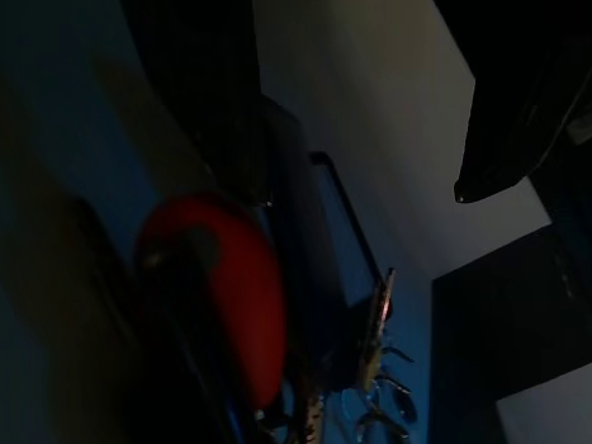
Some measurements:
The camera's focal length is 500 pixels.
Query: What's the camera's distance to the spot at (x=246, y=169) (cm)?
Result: 9.3
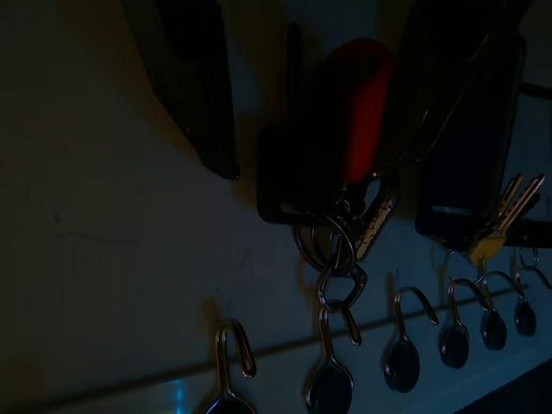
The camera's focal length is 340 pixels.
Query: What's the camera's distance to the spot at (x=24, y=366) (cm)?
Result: 8.6
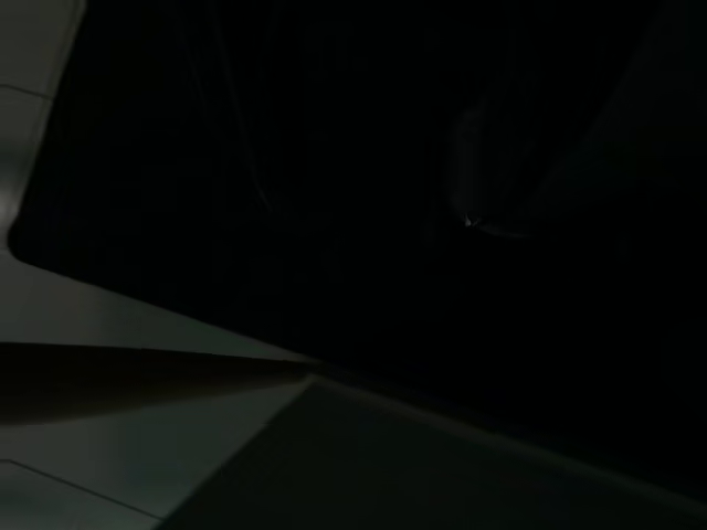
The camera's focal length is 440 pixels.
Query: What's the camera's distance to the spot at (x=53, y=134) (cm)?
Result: 62.9
